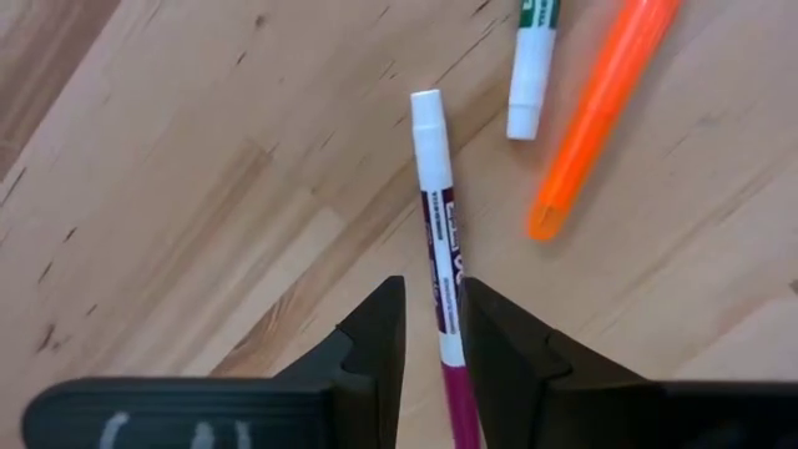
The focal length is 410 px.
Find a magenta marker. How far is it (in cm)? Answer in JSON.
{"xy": [438, 236], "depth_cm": 12.8}
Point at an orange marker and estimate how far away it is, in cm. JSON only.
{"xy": [605, 112], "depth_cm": 11.5}
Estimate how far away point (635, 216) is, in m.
0.13
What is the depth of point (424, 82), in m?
0.12
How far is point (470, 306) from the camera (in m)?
0.09
